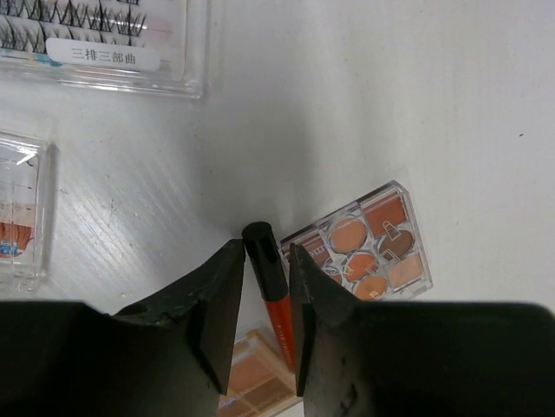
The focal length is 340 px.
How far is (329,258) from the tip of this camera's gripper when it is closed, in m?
0.039

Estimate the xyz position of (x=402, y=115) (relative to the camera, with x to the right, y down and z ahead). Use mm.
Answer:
(53, -41, 145)

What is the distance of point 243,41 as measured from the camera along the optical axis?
117mm

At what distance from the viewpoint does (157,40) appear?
111 millimetres

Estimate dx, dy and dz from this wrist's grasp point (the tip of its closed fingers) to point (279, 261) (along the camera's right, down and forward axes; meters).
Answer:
(0.007, 0.006, 0.008)

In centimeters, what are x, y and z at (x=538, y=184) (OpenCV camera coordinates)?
(14.3, -1.5, 18.5)

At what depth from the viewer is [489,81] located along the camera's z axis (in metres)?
0.147

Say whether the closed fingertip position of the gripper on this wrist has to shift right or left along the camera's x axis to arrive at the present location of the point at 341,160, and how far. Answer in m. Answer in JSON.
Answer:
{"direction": "right", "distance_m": 0.034}

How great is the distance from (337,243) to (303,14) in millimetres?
100

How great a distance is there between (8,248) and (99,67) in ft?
0.268

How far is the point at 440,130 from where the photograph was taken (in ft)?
0.501

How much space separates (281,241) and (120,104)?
0.087 m

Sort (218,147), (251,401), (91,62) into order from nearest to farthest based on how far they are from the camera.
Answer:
(91,62) < (218,147) < (251,401)

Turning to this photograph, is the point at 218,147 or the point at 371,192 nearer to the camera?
the point at 218,147

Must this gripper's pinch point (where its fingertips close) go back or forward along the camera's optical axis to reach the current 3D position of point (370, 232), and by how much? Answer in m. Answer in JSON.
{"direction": "forward", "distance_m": 0.020}

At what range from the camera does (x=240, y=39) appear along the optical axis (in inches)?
4.58

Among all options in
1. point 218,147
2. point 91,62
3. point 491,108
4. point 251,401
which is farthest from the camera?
point 251,401

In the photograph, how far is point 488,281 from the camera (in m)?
0.215

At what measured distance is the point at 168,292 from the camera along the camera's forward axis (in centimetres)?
8.8

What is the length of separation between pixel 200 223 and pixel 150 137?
0.135 feet

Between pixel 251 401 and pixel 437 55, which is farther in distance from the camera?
pixel 251 401

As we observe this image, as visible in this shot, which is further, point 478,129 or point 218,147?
point 478,129

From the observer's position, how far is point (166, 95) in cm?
11.9

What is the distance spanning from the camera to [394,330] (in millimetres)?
32

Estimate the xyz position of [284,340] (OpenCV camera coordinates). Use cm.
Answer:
(0.3, 6.5, 17.3)

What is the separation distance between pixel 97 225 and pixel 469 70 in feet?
0.546

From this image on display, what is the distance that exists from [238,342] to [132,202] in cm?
9.7
